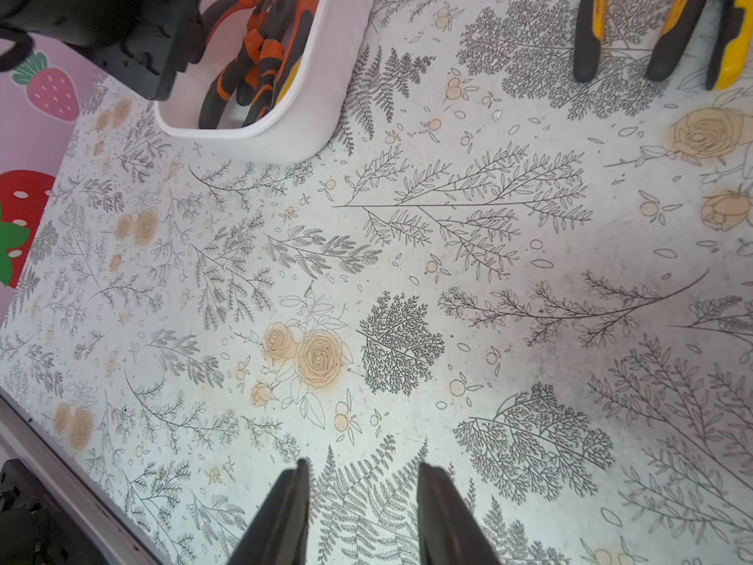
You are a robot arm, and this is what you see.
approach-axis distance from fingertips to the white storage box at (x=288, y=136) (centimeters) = 22
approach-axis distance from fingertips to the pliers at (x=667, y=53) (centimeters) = 16
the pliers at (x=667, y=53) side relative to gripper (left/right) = right
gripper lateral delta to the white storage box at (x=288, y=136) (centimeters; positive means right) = -5
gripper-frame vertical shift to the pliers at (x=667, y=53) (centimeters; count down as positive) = -11
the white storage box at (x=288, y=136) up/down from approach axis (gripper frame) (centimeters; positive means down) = -6
